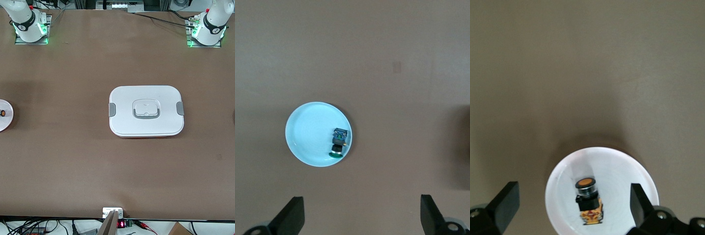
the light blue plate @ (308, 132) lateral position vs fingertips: Left: 182 mm.
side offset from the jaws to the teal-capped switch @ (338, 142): Left: 92 mm.
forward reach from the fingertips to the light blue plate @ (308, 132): 395 mm.
